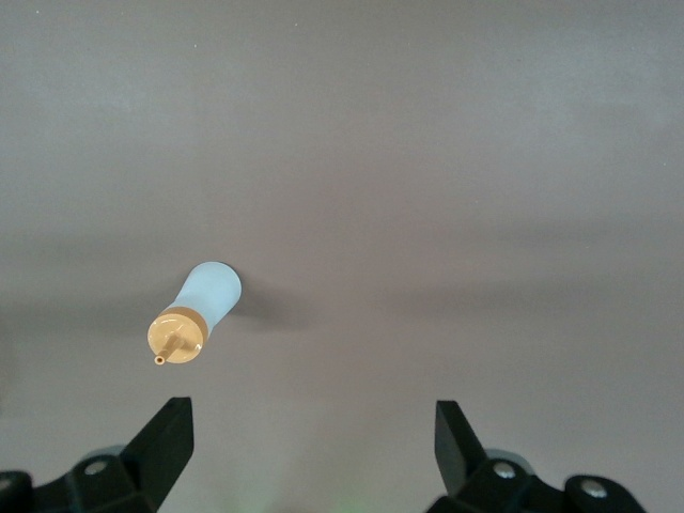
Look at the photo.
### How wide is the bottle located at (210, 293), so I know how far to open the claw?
about 4.9 cm

